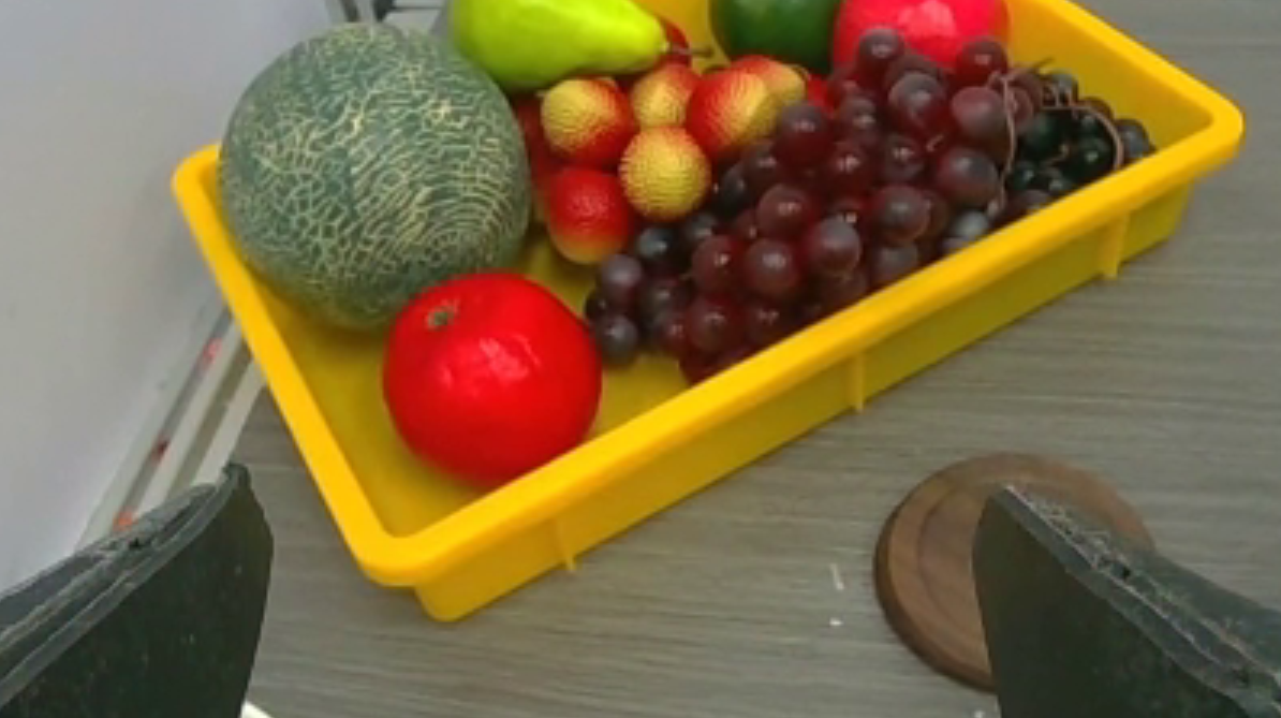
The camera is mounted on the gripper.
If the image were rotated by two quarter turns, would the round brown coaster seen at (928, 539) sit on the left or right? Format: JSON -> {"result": "left"}
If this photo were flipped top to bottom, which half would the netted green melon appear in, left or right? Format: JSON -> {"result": "left"}
